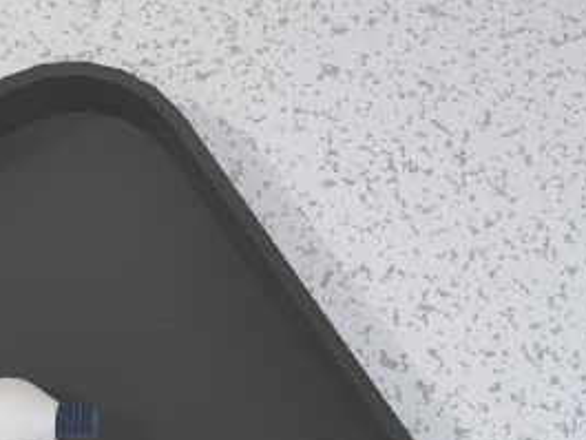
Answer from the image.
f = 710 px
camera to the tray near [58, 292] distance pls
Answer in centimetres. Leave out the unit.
27.6
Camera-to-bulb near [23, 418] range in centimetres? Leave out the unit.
23.1
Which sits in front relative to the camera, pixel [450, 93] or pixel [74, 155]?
pixel [74, 155]
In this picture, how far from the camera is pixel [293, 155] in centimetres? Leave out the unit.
31.8
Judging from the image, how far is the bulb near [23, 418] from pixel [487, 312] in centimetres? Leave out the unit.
19.4
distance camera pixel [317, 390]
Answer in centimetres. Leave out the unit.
28.2
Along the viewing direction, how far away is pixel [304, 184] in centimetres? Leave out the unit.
31.5
